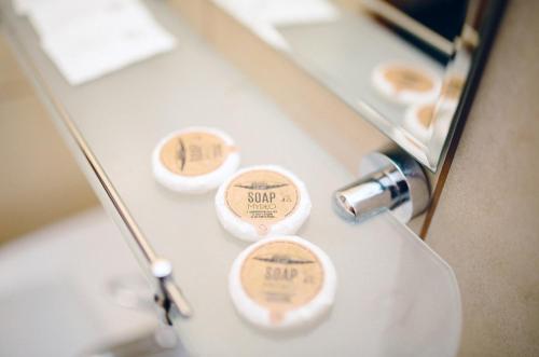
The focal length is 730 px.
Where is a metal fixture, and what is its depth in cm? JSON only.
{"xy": [385, 188], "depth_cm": 33.0}
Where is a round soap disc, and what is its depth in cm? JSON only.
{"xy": [282, 283], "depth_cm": 31.0}
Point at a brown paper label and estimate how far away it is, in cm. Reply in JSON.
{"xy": [281, 277], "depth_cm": 31.2}
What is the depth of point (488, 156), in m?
0.296
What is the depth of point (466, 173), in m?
0.309
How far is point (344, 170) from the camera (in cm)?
37.4
